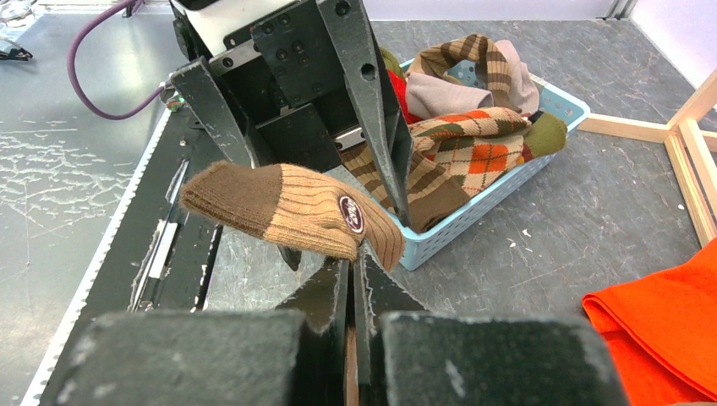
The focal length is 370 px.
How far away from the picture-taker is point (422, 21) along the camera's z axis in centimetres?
71.4

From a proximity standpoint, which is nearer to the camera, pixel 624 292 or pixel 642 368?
pixel 642 368

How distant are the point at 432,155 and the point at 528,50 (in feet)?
1.43

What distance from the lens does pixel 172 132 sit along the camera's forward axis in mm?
515

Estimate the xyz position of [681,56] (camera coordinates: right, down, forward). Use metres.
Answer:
(0.562, -0.256, 0.629)

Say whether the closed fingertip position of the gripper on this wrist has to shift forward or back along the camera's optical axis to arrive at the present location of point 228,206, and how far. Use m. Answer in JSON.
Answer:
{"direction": "back", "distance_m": 0.039}

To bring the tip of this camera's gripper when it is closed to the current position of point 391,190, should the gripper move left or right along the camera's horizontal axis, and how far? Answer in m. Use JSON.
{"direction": "right", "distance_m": 0.019}

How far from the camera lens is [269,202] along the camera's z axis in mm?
120

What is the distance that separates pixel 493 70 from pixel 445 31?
33.4cm

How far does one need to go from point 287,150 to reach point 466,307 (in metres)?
0.24

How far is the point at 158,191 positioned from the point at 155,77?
10.17 inches

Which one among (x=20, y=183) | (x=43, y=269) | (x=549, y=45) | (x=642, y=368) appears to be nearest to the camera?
(x=642, y=368)

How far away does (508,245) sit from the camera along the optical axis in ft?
1.34

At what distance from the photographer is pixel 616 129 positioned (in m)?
0.51

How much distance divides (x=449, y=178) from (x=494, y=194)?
0.07 meters

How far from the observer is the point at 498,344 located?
0.03 meters

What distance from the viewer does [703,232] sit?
407mm

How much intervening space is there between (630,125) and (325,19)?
1.660 ft

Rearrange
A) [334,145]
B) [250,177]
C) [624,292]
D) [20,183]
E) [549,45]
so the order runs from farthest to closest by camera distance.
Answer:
[549,45]
[20,183]
[624,292]
[334,145]
[250,177]

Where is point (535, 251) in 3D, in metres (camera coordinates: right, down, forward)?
(0.198, 0.052, 0.403)

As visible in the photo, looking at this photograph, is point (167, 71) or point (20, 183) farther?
point (167, 71)

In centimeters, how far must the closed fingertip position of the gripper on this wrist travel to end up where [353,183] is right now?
20.2

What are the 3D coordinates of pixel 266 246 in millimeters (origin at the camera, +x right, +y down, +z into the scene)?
(-100, 47, 408)

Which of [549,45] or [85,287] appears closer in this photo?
[85,287]

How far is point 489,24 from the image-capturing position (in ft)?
2.33

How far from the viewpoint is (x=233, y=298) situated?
0.37 meters

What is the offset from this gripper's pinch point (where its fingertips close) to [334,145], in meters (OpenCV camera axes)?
(-0.013, -0.055, 0.089)
